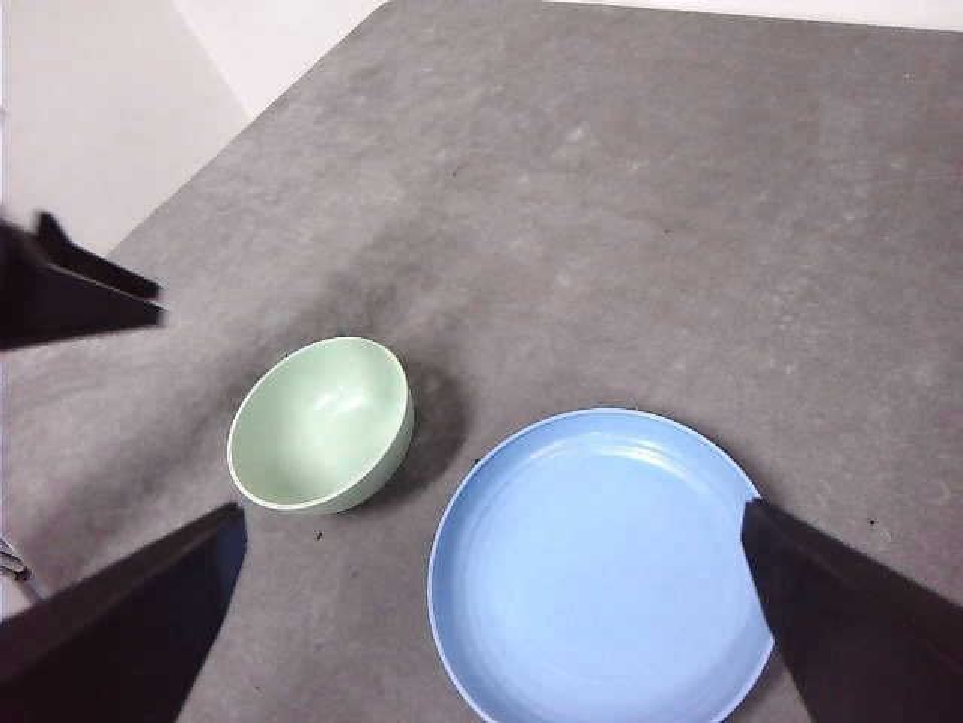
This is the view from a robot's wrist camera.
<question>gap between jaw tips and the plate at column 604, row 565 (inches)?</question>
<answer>12.0 in</answer>
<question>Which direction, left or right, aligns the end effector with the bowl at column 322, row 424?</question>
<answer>left</answer>
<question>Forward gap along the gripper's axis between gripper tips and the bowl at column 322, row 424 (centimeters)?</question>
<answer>37.5 cm</answer>
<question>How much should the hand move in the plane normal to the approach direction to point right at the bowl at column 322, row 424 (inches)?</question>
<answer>5.3 in left, 6.6 in down</answer>
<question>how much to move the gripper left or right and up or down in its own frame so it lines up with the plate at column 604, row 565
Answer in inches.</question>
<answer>2.6 in right, 7.4 in down</answer>
